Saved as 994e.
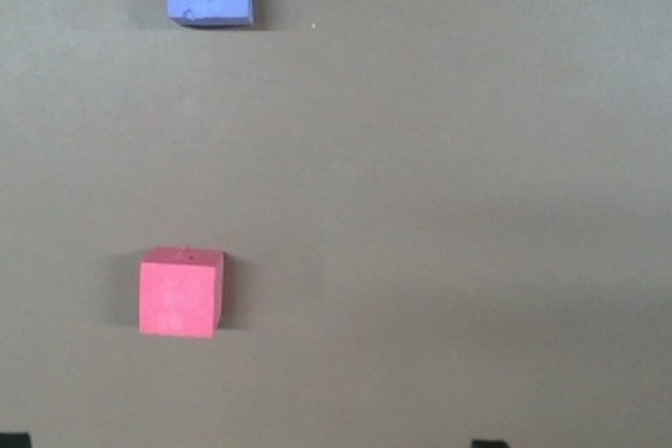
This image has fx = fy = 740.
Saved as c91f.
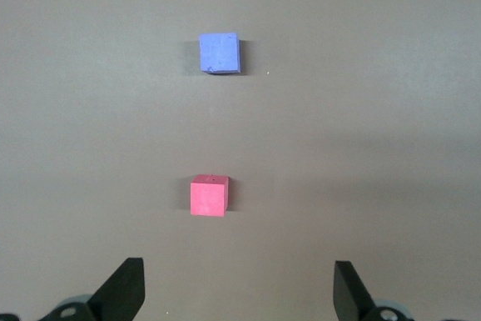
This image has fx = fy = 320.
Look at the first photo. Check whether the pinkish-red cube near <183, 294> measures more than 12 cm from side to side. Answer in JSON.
{"value": false}
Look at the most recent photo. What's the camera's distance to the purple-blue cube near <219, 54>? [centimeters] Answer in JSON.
{"value_cm": 52.5}
